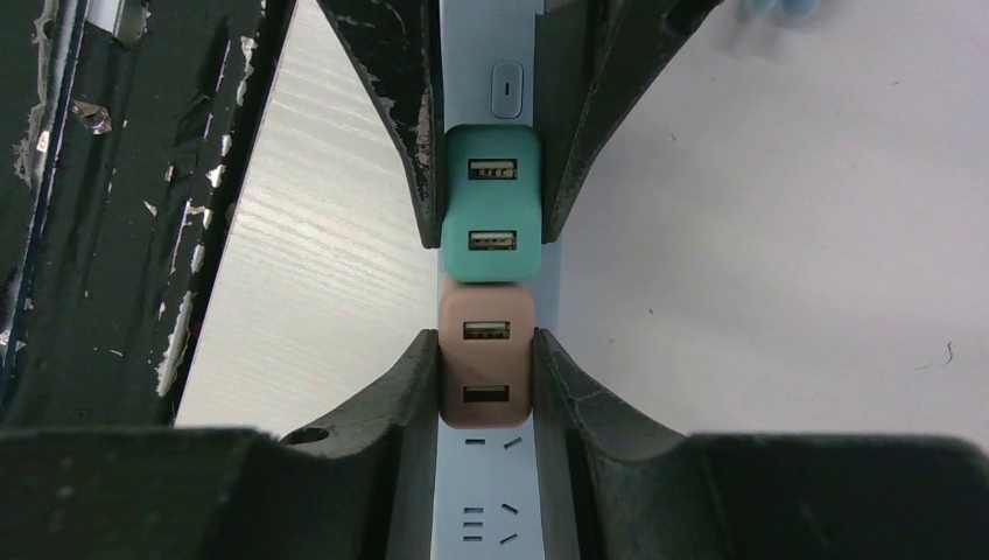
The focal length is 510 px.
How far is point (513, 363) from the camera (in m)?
0.135
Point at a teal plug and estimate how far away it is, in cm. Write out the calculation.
Location: (492, 222)
Opposite edges: (491, 125), (491, 281)
Apparent span = 281 - 125 = 156 px
Actual span ~ 3.9 cm
Distance = focal length * actual span / apparent span = 510 * 3.9 / 156 = 12.8 cm
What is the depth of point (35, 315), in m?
0.199
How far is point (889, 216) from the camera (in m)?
0.207
